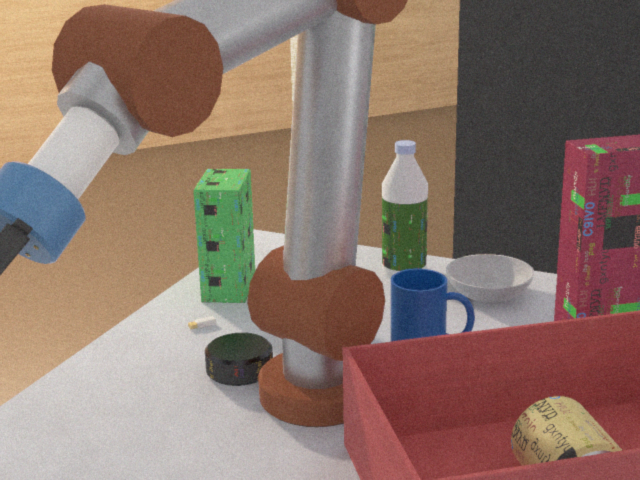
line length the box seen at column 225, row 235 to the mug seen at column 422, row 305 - 33 cm
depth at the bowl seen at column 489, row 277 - 155 cm
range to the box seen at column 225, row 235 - 147 cm
